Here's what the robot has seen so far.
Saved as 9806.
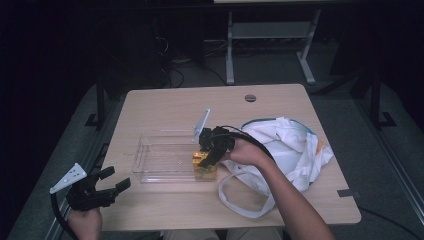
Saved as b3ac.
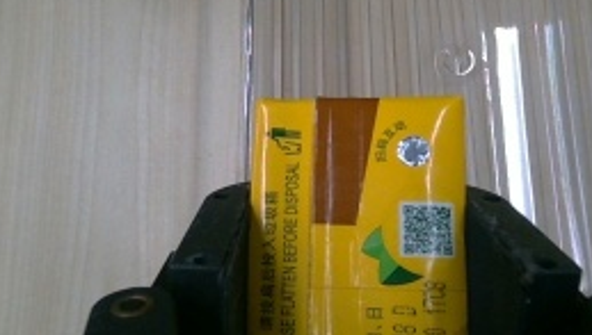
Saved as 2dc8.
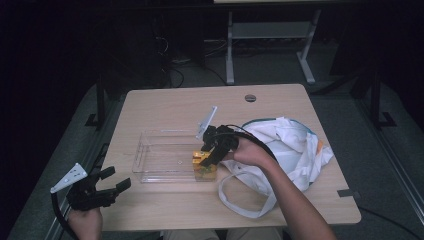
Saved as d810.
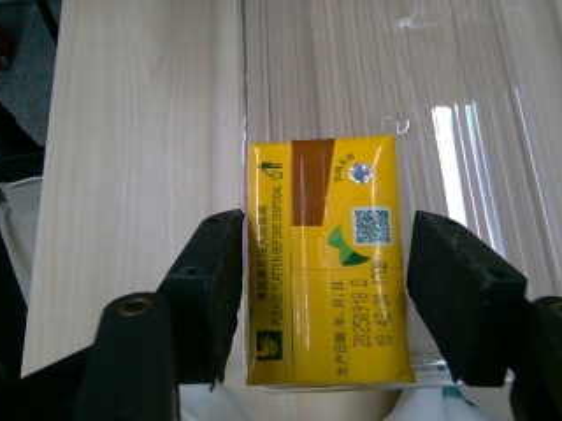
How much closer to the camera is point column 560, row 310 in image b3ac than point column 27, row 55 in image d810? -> 100.2 cm.
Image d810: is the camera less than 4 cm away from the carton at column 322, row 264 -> No.
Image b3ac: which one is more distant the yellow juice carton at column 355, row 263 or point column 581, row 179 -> Point column 581, row 179.
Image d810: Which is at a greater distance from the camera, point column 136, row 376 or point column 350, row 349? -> Point column 350, row 349.
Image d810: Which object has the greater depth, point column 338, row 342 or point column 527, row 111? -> Point column 527, row 111.
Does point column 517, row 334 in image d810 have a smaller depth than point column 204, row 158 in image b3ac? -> Yes.
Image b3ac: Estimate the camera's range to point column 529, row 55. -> 21.3 cm.
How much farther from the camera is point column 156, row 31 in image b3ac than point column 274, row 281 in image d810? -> 14.7 cm.
